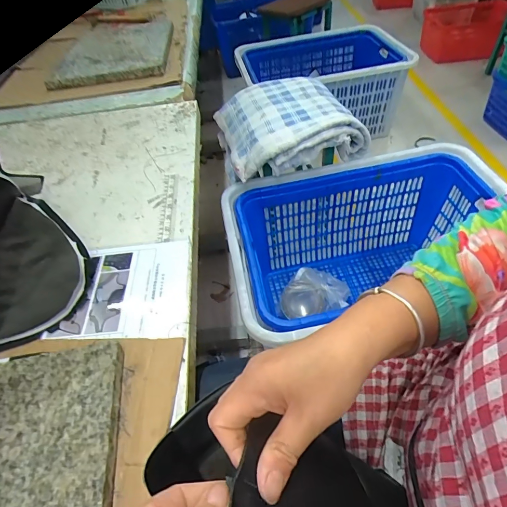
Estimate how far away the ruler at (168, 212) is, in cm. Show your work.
Edge pixels: (171, 174), (165, 242)
True span ≈ 10.8 cm
Span in pixels = √((171 − 165)² + (242 − 174)²) = 68 px
Focal length ≈ 350 px
Distance = focal length × true span / span in pixels = 350 × 10.8 / 68 = 55.6 cm
